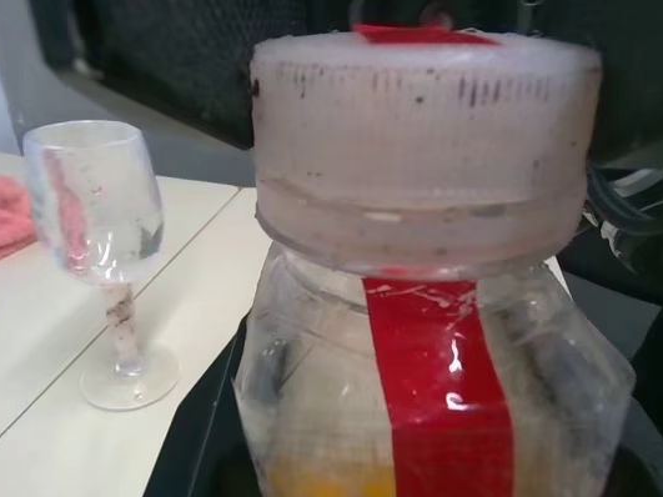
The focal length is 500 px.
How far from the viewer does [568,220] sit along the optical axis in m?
0.06

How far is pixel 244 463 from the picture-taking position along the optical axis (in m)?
0.06

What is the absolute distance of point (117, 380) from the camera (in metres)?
0.34

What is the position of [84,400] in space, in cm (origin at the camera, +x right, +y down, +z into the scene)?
(-16.3, 10.1, 32.5)

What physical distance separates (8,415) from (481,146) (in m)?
0.36

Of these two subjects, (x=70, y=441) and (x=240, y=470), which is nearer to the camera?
(x=240, y=470)

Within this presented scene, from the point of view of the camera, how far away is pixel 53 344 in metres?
0.37

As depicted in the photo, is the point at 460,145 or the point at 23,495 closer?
the point at 460,145

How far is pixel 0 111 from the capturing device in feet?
2.48

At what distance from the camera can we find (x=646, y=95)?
56mm

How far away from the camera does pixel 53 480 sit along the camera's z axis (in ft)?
0.90

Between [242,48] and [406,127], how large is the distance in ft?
0.08

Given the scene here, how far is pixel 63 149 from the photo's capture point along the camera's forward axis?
236 millimetres

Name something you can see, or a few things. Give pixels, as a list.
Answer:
- wine glass (93, 210)

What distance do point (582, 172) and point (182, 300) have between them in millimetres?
401

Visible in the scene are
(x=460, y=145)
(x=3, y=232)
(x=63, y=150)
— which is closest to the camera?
(x=460, y=145)

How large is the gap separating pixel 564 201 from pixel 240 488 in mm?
54

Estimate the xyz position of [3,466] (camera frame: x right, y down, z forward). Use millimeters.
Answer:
(-187, 125, 280)
